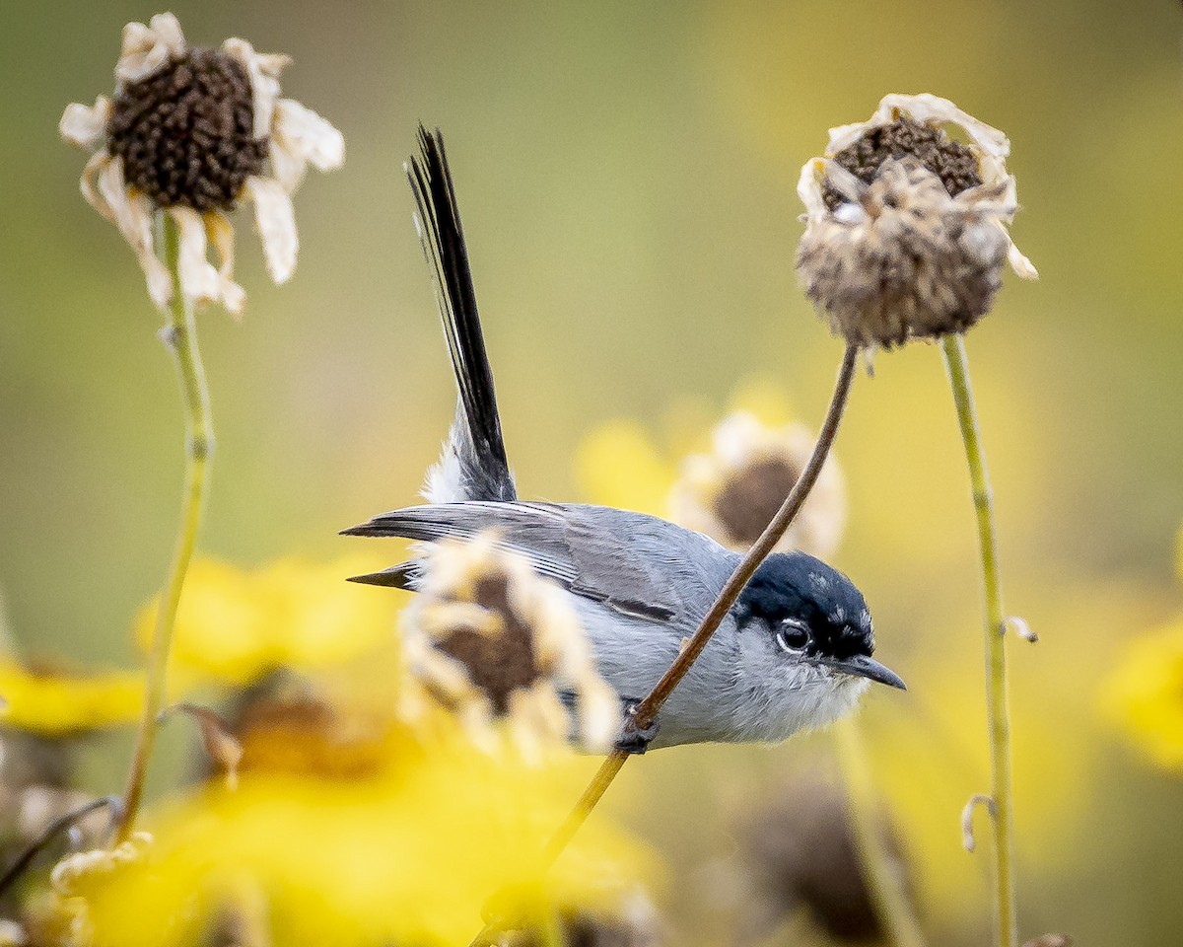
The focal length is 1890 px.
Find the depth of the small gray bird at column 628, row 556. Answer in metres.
~0.256 metres.

